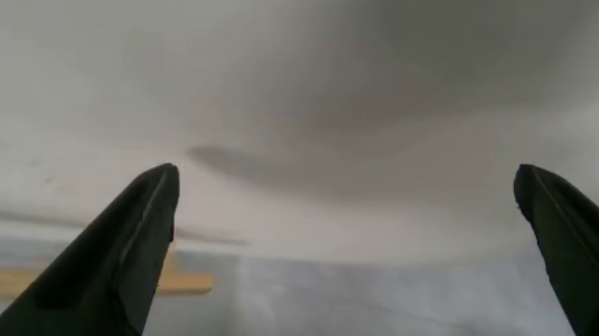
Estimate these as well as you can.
Determine whether pixel (230,292) is located at a distance greater than 200 centimetres from the camera.
A) Yes B) No
B

How far away from the viewer does pixel (404,310) sit?
A) 39.7 centimetres B) 74.2 centimetres
B

Is pixel (561,327) more in the foreground than pixel (364,295)?
A) Yes B) No
A

At what distance from the camera does pixel (474,283) appear?
A) 68.1 centimetres B) 107.4 centimetres
A

How far back from the lens is pixel (351,333)?
A) 170.4 centimetres B) 79.4 centimetres
B

Does pixel (382,270) sit beyond the 200 centimetres mark from the camera?
A) Yes B) No
B

distance pixel (474,283) and pixel (561,327)
A) 18.6 centimetres B) 12.9 centimetres
B

